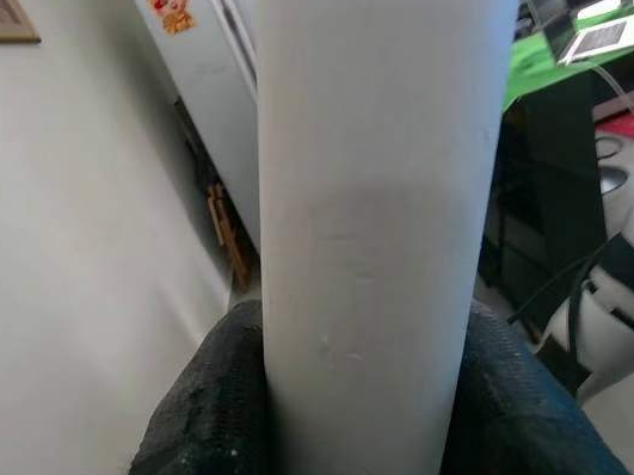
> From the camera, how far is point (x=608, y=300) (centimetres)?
Around 30.7 cm.
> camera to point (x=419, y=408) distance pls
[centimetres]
Around 6.5 cm.
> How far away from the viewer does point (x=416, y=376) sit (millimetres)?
Around 63 mm.
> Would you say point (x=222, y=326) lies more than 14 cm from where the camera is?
No.
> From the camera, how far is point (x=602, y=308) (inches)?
Around 12.2 in.
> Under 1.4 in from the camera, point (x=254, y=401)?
No.
